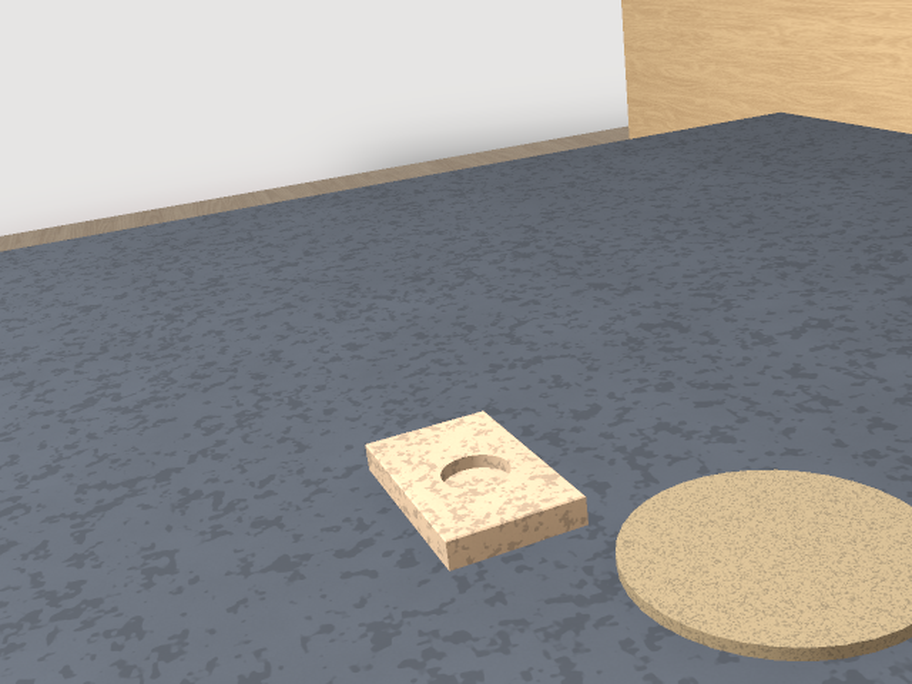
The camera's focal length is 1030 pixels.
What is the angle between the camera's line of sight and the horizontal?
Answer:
About 20°.
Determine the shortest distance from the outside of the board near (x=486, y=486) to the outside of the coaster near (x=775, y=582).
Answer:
About 1.3 centimeters.
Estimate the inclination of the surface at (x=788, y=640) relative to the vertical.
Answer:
About 88°.
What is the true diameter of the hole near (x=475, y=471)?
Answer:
About 2.4 centimeters.
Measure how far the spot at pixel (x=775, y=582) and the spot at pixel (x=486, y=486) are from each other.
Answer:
About 9.5 centimeters.
